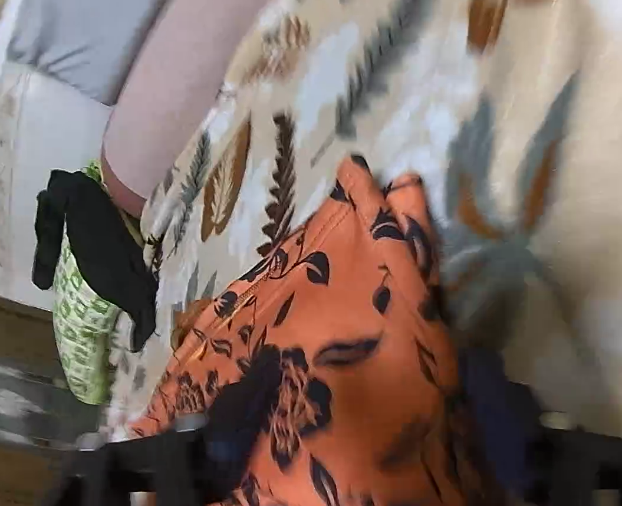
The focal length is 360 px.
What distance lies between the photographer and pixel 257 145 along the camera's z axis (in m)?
0.384

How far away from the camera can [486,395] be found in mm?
78

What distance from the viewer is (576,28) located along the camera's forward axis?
4.02 inches

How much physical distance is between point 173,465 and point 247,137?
15.47 inches

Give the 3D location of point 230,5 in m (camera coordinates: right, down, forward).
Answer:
(-0.136, -0.363, 0.441)

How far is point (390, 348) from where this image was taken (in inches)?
5.65

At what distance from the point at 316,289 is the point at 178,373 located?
8.81 inches

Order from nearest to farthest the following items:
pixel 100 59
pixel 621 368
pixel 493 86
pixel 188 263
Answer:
pixel 621 368 < pixel 493 86 < pixel 188 263 < pixel 100 59

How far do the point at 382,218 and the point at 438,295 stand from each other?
43mm

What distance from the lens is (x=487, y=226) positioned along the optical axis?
141mm

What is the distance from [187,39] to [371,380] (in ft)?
1.852

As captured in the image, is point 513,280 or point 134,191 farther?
point 134,191

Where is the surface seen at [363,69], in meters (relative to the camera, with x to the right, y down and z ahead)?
(0.037, -0.146, 0.262)

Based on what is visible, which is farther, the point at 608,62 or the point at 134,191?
the point at 134,191

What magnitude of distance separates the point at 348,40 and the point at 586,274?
0.291 m

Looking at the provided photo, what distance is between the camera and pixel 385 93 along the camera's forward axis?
0.755 feet

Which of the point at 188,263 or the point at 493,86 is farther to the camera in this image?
the point at 188,263

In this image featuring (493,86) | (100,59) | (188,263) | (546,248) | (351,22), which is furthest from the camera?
(100,59)

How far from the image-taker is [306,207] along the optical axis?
27.6 centimetres

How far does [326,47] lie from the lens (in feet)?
1.066

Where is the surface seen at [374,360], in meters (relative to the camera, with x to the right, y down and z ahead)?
(0.026, 0.045, 0.148)

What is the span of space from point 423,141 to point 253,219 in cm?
20.2

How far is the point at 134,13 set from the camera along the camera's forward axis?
1.669 ft
